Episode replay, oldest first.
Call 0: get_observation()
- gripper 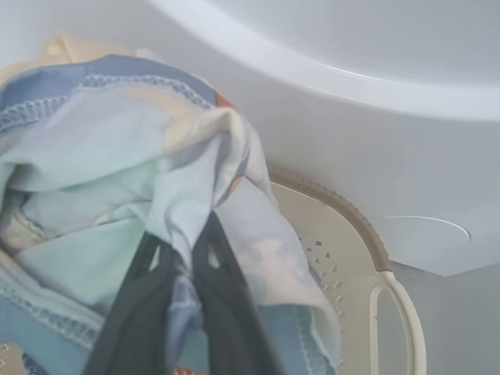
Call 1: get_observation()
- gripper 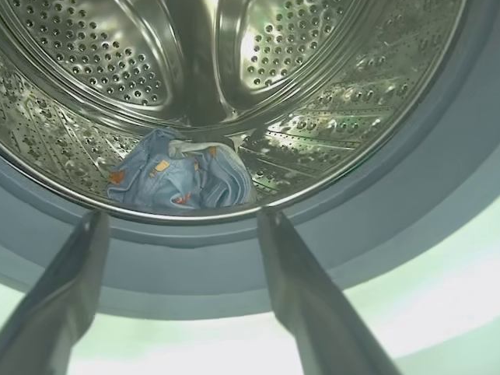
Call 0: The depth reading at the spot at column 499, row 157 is 279 mm.
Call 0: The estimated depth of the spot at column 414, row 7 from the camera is 201 mm.
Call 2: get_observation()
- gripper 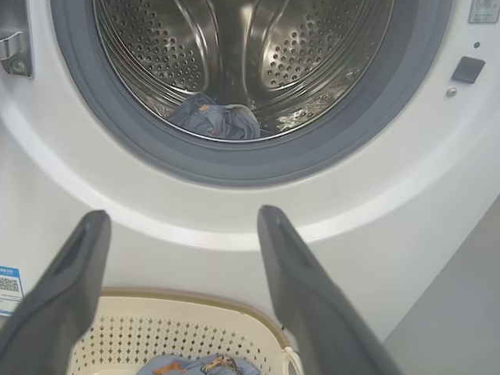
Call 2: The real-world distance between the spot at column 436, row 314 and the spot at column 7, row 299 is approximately 695 mm.
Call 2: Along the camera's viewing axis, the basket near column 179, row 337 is 510 mm out.
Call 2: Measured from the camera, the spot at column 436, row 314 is 744 mm away.
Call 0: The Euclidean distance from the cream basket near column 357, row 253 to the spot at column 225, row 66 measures 172 mm.
